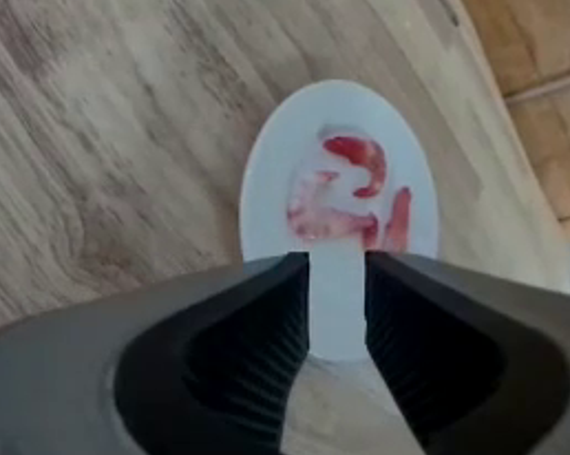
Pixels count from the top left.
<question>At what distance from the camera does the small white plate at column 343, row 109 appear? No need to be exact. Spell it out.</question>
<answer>Eighteen centimetres.</answer>
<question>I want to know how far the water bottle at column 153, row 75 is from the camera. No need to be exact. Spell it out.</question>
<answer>Not in the image.</answer>
